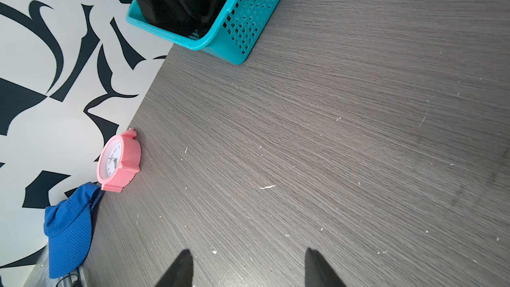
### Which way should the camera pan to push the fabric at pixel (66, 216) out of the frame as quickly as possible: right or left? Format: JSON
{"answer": "right"}

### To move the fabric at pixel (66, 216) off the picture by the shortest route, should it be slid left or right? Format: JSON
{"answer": "left"}

